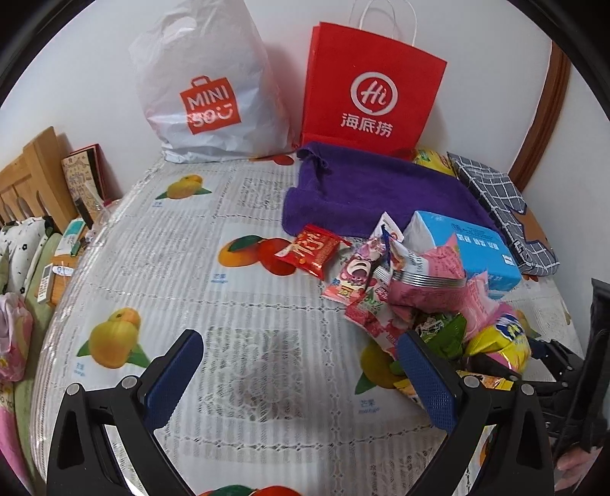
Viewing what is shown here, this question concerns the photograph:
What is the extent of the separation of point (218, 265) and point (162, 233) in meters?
0.094

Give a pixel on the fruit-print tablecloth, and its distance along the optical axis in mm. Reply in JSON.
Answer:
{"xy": [214, 290], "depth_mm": 205}

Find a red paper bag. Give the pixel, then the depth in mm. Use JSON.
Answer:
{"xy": [372, 92], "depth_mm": 306}

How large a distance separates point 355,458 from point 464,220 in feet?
1.321

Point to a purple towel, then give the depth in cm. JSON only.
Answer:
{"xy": [374, 191], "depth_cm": 35.3}

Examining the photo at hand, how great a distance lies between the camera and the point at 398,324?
0.179 metres

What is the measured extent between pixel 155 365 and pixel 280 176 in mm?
335

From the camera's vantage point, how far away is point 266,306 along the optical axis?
0.663ft

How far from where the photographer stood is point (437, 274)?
15.8 cm

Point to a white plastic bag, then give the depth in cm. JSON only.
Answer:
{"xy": [210, 95], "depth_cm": 27.3}

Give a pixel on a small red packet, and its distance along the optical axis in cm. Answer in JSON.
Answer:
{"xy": [311, 255], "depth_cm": 22.0}

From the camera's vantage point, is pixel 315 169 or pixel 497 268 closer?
pixel 497 268

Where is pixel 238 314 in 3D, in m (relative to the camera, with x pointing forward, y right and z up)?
(0.193, -0.053, -0.042)

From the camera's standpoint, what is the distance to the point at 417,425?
5.42 inches

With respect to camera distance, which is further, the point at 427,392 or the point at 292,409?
the point at 292,409

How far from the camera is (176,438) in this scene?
0.377ft

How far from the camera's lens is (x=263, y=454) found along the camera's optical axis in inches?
4.73

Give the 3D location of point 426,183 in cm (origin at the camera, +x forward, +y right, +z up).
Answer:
(40.7, 25.8, 16.8)

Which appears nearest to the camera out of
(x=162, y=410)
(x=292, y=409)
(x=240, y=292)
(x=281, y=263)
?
(x=162, y=410)

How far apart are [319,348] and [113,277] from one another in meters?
0.225

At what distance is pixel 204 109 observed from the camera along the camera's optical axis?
0.290 metres

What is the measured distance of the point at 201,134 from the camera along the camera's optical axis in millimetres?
321
